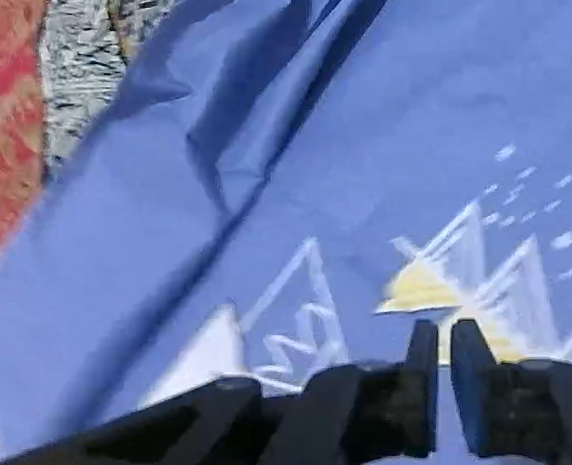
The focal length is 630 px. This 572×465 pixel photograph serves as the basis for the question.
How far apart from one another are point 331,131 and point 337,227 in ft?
0.202

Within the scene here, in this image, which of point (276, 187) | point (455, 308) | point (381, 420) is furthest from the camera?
point (276, 187)

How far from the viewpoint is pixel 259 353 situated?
1.034 feet

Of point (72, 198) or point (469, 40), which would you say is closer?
point (469, 40)

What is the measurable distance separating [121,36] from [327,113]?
0.210 m

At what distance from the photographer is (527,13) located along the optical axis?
0.905 ft

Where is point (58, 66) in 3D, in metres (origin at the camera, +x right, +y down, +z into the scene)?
(-0.199, -0.133, 0.497)

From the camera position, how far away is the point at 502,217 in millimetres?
245

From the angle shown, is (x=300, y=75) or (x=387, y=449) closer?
(x=387, y=449)

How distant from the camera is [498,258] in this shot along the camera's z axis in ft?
0.782

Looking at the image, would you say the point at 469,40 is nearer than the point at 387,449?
No

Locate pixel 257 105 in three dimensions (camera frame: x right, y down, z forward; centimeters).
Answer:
(-1.9, -7.6, 37.7)

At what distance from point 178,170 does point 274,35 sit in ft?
0.332

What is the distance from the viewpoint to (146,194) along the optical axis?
0.382 metres

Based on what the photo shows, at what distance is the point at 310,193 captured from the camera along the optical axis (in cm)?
33.3

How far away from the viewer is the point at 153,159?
383mm

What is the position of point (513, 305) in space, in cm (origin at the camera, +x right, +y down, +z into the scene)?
(8.5, 2.8, 22.6)

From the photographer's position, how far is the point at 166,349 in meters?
0.366

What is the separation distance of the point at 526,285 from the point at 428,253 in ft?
0.165

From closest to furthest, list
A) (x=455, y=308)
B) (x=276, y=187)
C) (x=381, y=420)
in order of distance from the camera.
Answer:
(x=381, y=420)
(x=455, y=308)
(x=276, y=187)

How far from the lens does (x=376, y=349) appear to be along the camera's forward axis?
0.866ft

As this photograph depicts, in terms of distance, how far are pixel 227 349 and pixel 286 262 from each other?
57 mm

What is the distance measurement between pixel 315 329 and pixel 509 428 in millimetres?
203
